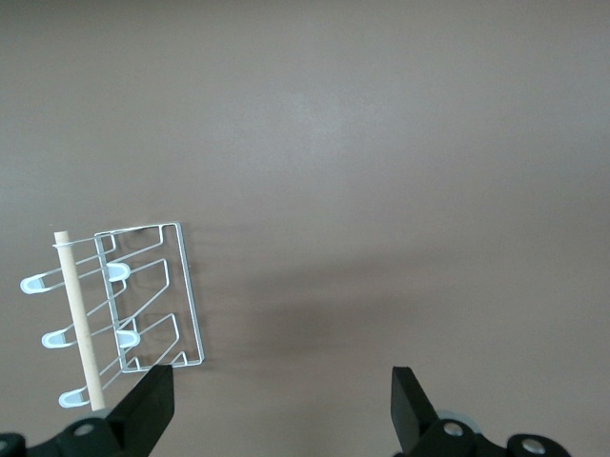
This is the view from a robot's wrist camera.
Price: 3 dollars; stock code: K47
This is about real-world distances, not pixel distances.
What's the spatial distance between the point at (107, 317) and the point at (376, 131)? Around 50.4 centimetres.
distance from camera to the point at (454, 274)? Around 55.5 centimetres.
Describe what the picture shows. A white wire rack with a pale wooden rod against it sits on a plain grey-brown surface, with two black gripper fingers at the bottom edge.
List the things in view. White wire rack, wooden rod, black gripper fingers
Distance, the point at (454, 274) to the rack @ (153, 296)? Around 46.2 centimetres.
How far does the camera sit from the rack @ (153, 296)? Around 57.4 centimetres.
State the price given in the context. 3 dollars
